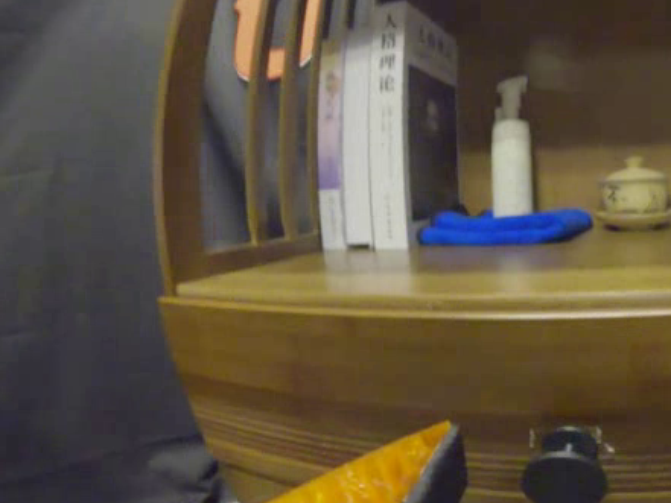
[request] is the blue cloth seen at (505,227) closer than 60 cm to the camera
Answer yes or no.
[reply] Yes.
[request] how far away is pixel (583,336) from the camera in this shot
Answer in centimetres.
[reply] 17 cm.
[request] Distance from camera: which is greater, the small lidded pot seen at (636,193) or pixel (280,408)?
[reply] The small lidded pot seen at (636,193).
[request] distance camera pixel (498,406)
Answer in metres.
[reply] 0.20 m.
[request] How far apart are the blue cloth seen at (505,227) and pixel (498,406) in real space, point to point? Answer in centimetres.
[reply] 25 cm.
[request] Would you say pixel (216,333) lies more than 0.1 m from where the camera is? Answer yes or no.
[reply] Yes.
